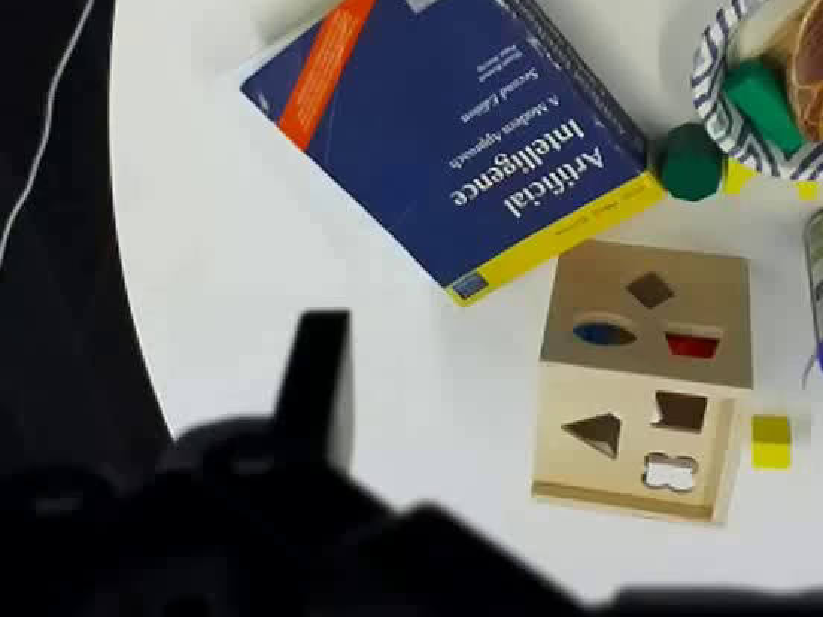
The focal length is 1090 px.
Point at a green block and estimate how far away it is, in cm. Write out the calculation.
Pixel: (750, 87)
Edges: (734, 68), (803, 140)
Size in pixels = sqrt((803 - 734)^2 + (140 - 68)^2) = 100 px
Physical size ≈ 6.7 cm
Depth = focal length * physical size / size in pixels = 1090 * 6.7 / 100 = 73.0 cm
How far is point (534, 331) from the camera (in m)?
0.880
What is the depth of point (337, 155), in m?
0.760
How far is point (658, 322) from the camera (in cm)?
74.7
